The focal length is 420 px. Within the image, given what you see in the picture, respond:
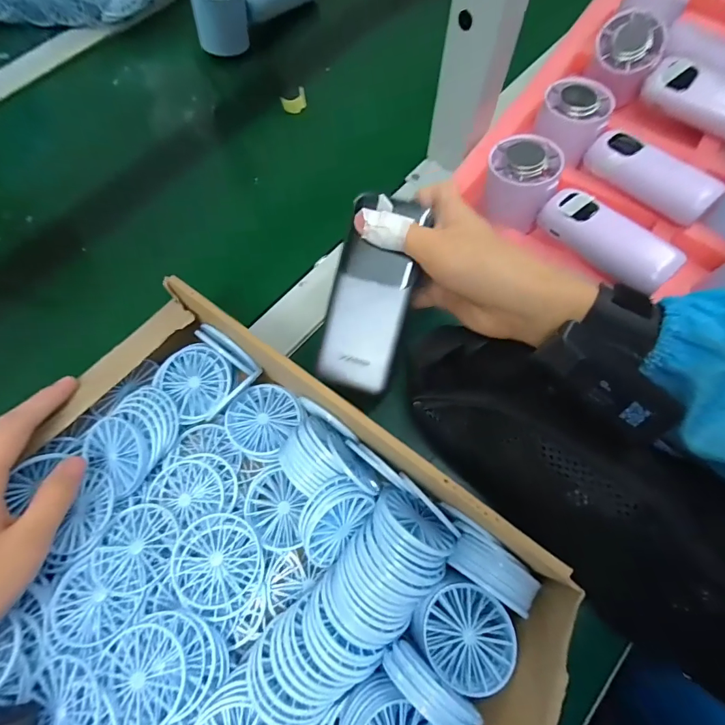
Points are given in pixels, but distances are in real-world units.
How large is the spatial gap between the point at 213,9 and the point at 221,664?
583mm

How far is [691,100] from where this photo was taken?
36.8 cm

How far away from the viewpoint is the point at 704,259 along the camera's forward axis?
322 millimetres

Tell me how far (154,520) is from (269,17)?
0.528 metres

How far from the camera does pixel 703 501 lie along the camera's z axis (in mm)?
213

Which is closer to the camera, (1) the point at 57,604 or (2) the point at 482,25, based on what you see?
(1) the point at 57,604

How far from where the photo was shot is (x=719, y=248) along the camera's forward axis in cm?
31.2

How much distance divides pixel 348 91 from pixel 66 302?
0.432 m

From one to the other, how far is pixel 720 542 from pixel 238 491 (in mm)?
280

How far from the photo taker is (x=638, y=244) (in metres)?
0.291

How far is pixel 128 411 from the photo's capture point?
0.935ft

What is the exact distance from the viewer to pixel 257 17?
0.461 meters

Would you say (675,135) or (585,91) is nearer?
(585,91)

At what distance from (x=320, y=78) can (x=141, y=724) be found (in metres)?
0.635

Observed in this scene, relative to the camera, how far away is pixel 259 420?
0.291 meters

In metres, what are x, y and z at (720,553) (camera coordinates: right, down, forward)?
(0.190, 0.101, 0.221)

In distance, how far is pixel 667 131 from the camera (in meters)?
0.374

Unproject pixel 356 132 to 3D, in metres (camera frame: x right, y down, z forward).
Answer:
(-0.008, -0.315, 0.569)

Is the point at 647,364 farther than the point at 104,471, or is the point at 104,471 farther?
the point at 104,471

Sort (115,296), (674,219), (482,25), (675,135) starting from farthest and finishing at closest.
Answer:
1. (115,296)
2. (675,135)
3. (674,219)
4. (482,25)

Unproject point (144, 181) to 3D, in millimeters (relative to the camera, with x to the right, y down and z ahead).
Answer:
(-250, -207, 477)

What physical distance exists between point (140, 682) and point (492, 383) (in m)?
0.263

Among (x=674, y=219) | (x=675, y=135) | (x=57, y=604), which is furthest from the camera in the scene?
(x=675, y=135)
